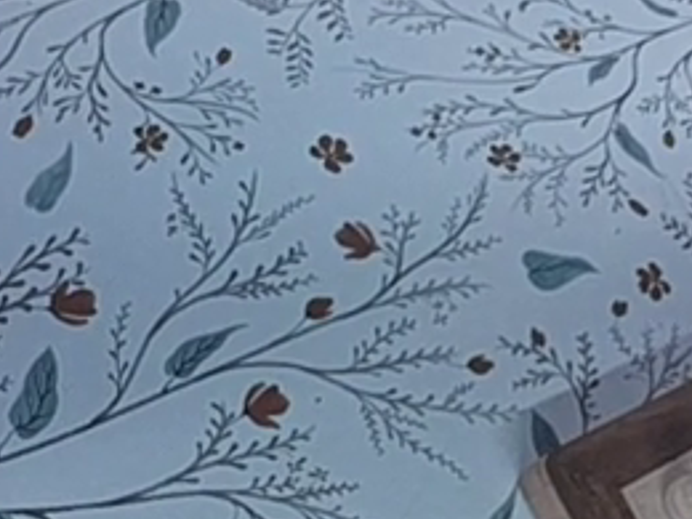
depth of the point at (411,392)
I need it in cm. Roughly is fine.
Roughly 31 centimeters.

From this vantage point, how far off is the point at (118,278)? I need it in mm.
Roughly 308 millimeters.

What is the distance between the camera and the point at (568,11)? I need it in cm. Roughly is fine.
Roughly 43 centimeters.

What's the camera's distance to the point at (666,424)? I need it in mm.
Roughly 301 millimeters.

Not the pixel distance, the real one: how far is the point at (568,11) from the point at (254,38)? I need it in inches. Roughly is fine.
Roughly 6 inches.

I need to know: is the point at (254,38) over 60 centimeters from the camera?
No.

